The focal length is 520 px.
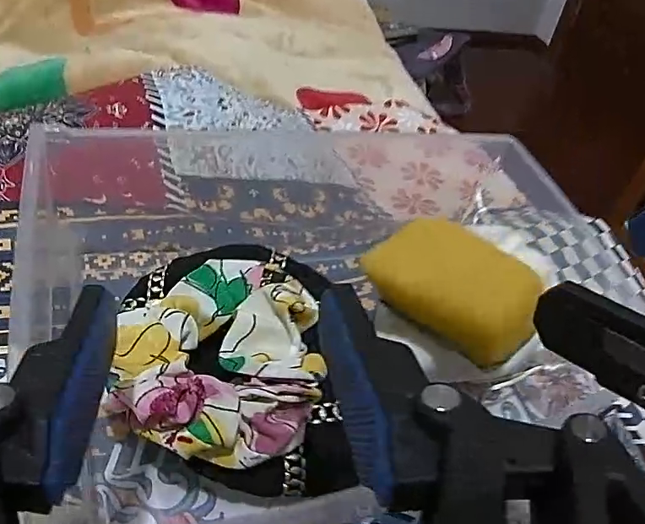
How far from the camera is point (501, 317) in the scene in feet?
0.539

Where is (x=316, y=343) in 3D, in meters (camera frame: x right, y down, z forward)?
(-0.002, 0.031, 0.193)

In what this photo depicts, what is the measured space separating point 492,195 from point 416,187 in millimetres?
50

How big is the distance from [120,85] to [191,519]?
313 mm

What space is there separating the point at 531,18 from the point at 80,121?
221.6 centimetres

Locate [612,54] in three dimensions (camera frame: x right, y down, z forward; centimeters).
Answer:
(120.2, -74.1, 172.4)

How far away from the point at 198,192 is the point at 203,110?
0.508 ft

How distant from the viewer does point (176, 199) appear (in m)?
0.234

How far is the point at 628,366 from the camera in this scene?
101 mm

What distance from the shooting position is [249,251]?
0.717ft

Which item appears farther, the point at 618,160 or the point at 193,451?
the point at 618,160

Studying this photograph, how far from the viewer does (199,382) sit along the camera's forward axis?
15.9 centimetres

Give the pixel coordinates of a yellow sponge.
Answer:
[452,289]

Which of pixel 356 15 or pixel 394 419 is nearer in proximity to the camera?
pixel 394 419

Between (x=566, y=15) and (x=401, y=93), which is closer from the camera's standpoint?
(x=401, y=93)

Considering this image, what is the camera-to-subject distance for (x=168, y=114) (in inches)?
13.72

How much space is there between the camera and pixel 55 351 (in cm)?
8.8

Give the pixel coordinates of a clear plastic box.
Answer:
[51,230]

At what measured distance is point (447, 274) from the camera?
0.180 m
